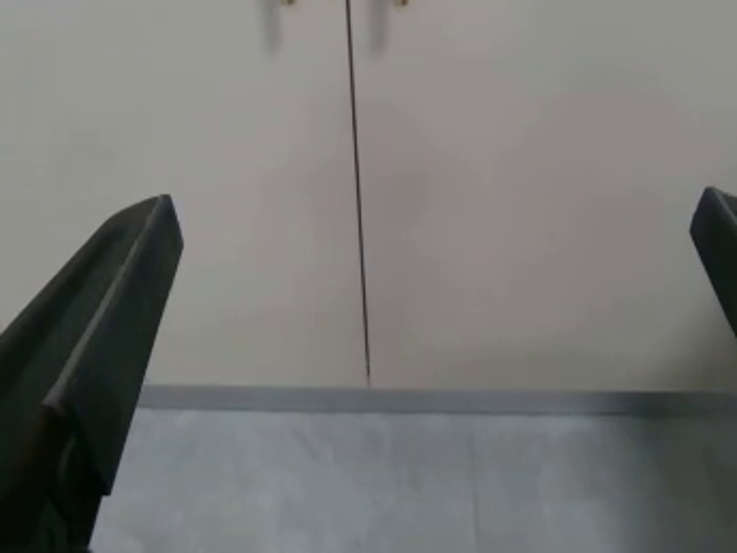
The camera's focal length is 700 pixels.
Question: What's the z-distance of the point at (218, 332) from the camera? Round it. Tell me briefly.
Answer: Roughly 78 centimetres from the viewpoint.

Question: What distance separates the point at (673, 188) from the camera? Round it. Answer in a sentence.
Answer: That's 62 centimetres.

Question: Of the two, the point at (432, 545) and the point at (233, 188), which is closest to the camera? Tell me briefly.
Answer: The point at (233, 188), by the look of it.

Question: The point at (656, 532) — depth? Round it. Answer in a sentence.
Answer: That's 80 centimetres.

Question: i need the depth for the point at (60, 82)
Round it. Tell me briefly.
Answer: Around 58 centimetres.

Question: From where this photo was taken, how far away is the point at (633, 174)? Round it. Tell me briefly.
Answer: 62 centimetres or so.

